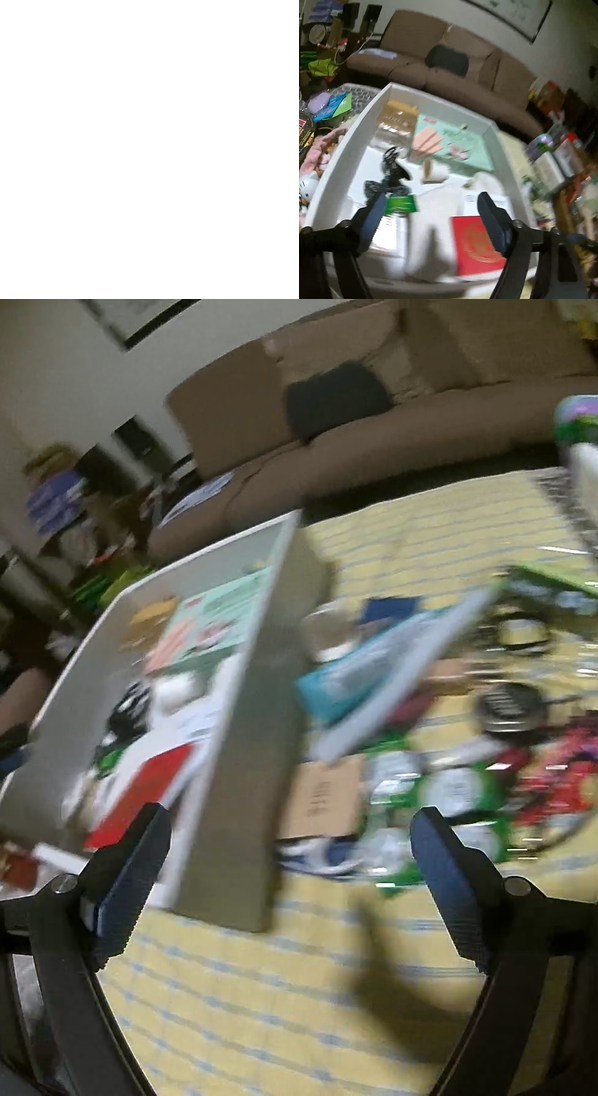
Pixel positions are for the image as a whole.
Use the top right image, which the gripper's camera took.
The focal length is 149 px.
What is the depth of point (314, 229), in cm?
9.0
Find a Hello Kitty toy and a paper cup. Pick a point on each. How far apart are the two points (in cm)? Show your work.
Hello Kitty toy: pixel (306, 185), depth ~ 13.7 cm
Paper cup: pixel (434, 171), depth ~ 27.9 cm
Gap in the image plane ~ 16.4 cm
Depth gap = 27.9 - 13.7 = 14.2 cm
Total distance = sqrt(gap in the image plane**2 + depth gap**2) = sqrt(16.4**2 + 14.2**2) = 21.7 cm
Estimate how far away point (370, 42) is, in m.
1.075
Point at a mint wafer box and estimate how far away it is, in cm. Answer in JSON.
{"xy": [450, 144], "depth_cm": 34.2}
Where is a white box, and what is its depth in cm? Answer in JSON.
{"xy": [347, 149], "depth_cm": 16.8}
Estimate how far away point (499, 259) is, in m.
0.153
